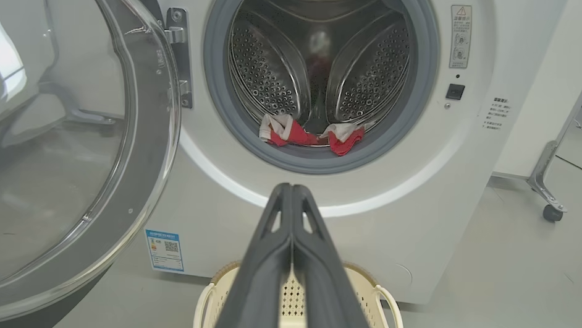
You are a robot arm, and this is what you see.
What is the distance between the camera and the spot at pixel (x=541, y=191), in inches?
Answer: Estimated at 40.5 in.
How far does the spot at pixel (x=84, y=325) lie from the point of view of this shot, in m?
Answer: The camera is 0.543 m from the spot at pixel (x=84, y=325).
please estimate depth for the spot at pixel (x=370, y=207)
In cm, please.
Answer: About 51.3 cm.
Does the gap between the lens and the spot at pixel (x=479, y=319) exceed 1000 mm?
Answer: nope
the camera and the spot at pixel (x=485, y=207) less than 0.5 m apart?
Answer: nope
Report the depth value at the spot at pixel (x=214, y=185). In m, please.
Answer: Roughly 0.516 m.
